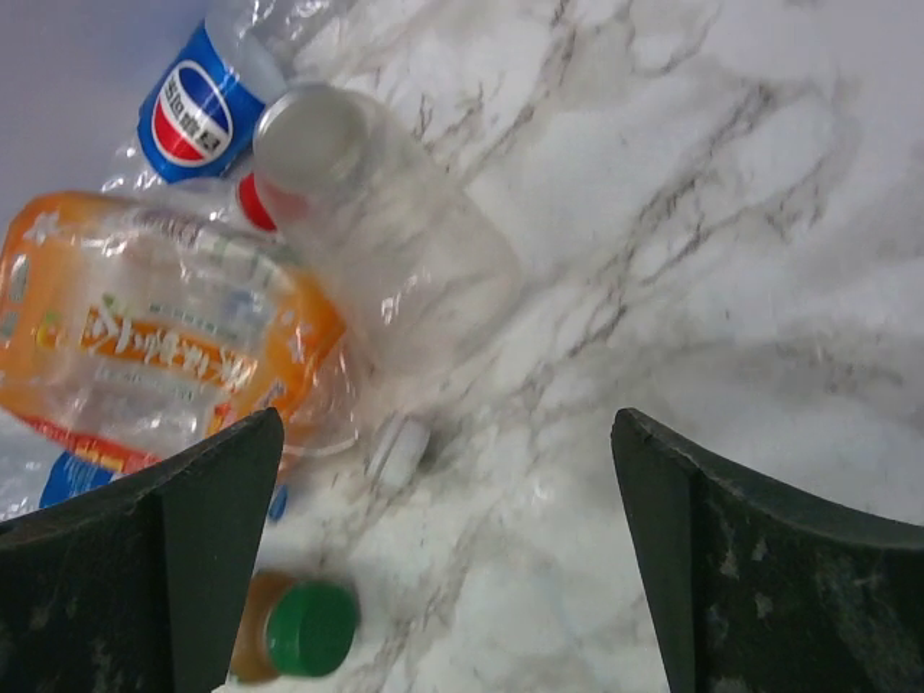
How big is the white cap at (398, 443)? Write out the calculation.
True size ≈ 3.2 cm
Edges: (379, 484), (412, 417)
Size in pixels = √((412 - 379)² + (484 - 417)²) = 75 px
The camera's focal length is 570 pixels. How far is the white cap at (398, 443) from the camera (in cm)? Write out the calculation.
Distance = focal length · true size / size in pixels = 570 · 3.2 / 75 = 24.3 cm
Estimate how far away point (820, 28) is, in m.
0.20
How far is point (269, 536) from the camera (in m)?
0.31
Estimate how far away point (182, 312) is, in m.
0.24
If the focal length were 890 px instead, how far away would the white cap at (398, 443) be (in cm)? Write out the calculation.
Distance = focal length · true size / size in pixels = 890 · 3.2 / 75 = 38.0 cm
